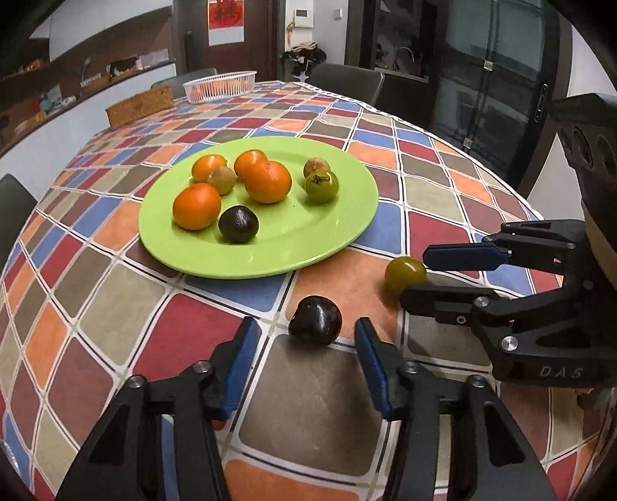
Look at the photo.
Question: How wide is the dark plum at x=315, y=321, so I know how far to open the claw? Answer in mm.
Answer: about 25 millimeters

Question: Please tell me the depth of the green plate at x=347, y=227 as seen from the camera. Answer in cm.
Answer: about 16.4 centimeters

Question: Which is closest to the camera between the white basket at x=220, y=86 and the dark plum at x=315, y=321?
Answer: the dark plum

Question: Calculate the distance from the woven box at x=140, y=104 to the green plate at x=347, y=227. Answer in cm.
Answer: about 86.9 centimeters

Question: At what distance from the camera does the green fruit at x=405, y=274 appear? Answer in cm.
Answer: about 13.3 centimeters

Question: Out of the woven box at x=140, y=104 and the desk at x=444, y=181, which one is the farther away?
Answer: the woven box

